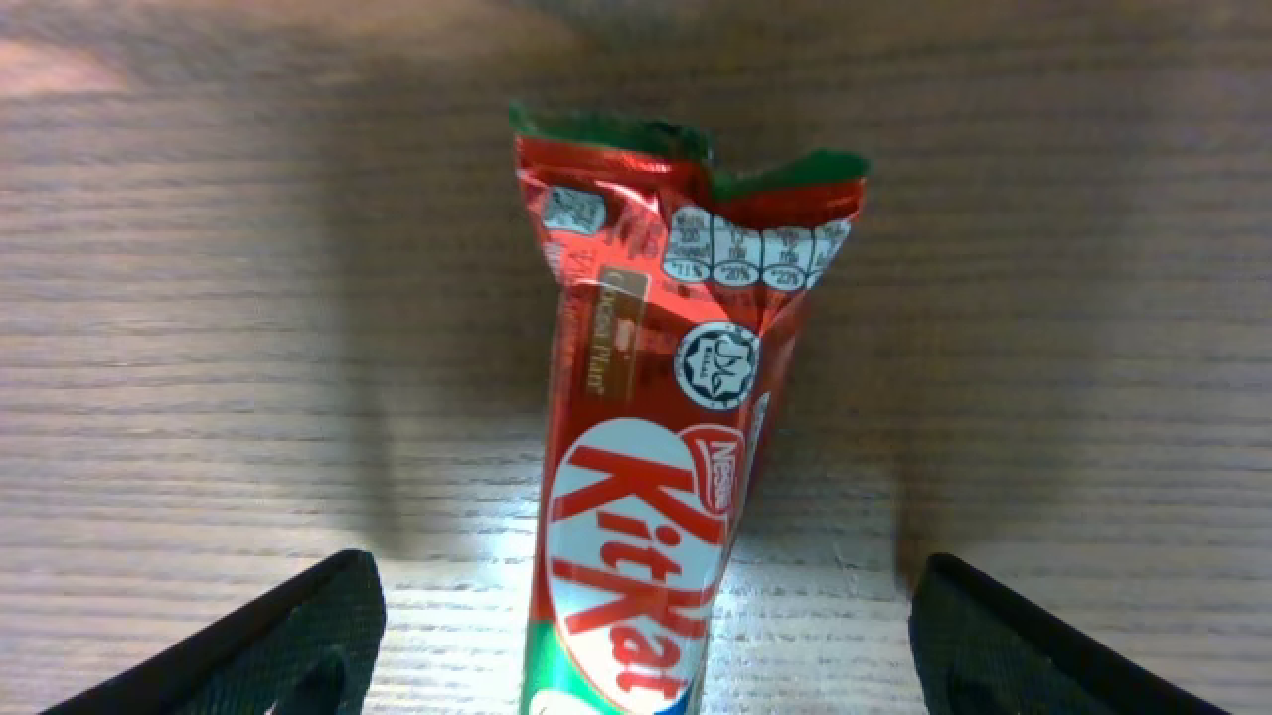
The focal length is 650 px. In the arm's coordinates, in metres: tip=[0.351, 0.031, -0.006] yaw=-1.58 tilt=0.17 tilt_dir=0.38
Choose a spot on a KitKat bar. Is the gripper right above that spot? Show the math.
KitKat bar: at (690, 249)
Spot straight below the gripper: (634, 586)
Error right in the picture ≈ 0.007 m
Error up in the picture ≈ 0.051 m
Picture right, in the arm's axes = (cos(yaw), sin(yaw)) = (cos(-1.58), sin(-1.58)) = (-0.009, -1.000)
Picture up, in the arm's axes = (-sin(yaw), cos(yaw)) = (1.000, -0.009)
Move = error right · picture right + error up · picture up = 0.007 · (-0.009, -1.000) + 0.051 · (1.000, -0.009) = (0.051, -0.007) m
New position = tip + move = (0.351, 0.031) + (0.051, -0.007) = (0.402, 0.024) m
Distance to move = √(0.051² + (-0.007)²) = 0.051 m
Lined up (within 0.02 m)? 0.051 ≥ 0.02, so no
